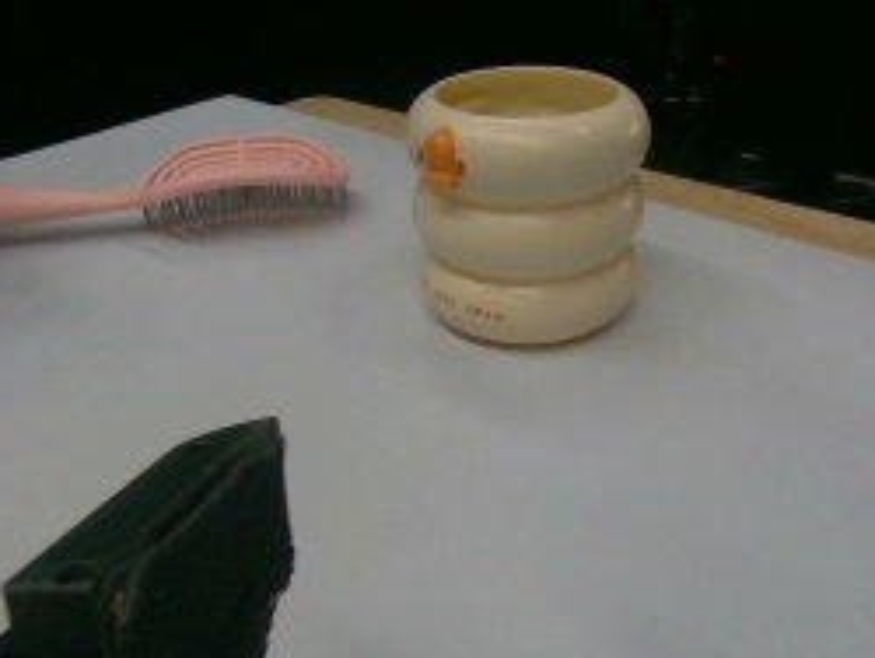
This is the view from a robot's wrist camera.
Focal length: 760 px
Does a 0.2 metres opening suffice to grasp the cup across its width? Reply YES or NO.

YES

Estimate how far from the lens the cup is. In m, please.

About 0.283 metres

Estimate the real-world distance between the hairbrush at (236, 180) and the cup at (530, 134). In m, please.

About 0.219 metres

